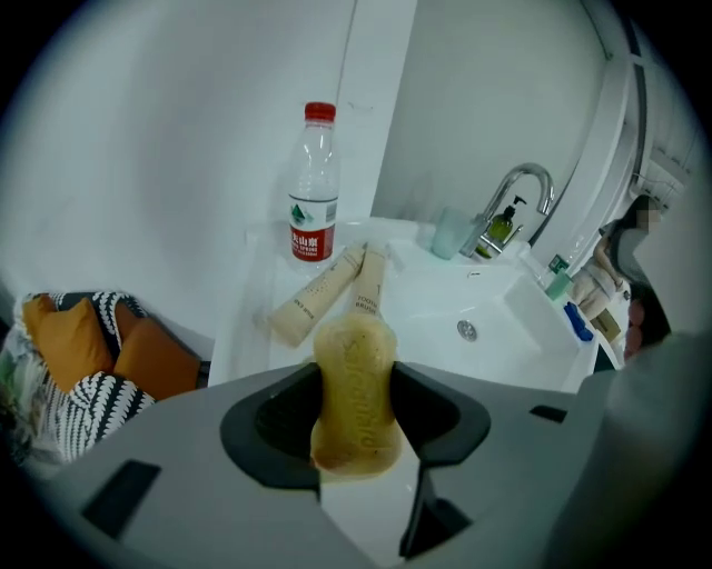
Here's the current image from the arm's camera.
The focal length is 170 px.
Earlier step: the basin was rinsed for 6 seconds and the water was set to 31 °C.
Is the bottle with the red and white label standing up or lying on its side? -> It is standing upright.
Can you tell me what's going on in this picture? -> A gripper holds a yellow, soap-like bar over a white washbasin area with a bottle, two tubes and a tap, while orange cushions sit off to the left.
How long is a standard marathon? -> About 42.2 kilometres.
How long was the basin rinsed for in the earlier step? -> It was rinsed for 6 seconds.
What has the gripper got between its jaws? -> It is holding a yellow bar of soap.
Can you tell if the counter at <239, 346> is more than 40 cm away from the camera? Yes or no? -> No
